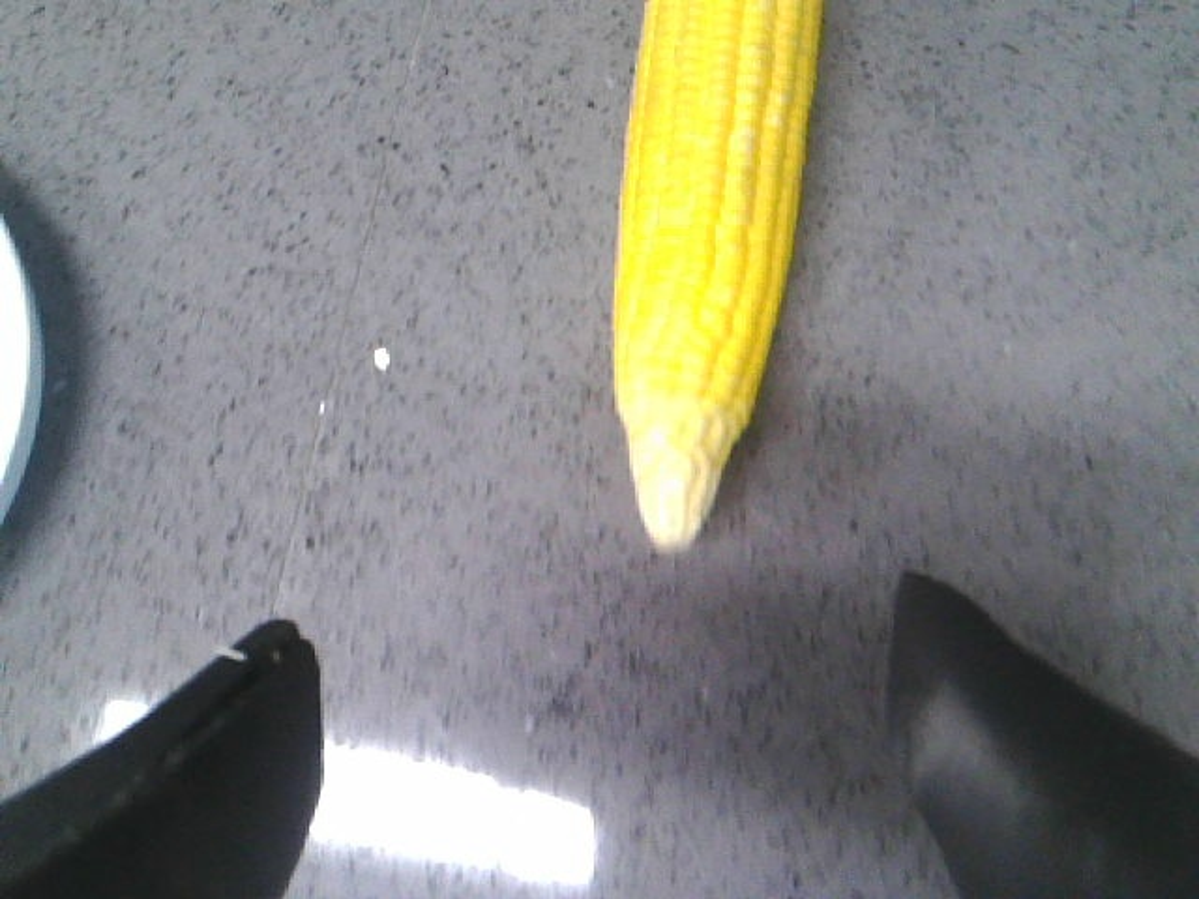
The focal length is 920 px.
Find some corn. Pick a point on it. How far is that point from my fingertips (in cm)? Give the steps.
Where the fingertips would meet: at (617, 681), depth ~ 11.7 cm
Corn: at (725, 66), depth ~ 24.0 cm
Ahead = object depth - fingertip depth = 24.0 - 11.7 = 12.3 cm
Right of the fingertips ~ 3.1 cm
Down from the fingertips ~ -12.5 cm
Distance = sqrt(ahead**2 + right**2 + down**2) = sqrt(12.3**2 + 3.1**2 + (-12.5)**2) = 17.8 cm
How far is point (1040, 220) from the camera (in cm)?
27.8
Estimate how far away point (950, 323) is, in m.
0.271
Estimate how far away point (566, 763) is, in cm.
24.5
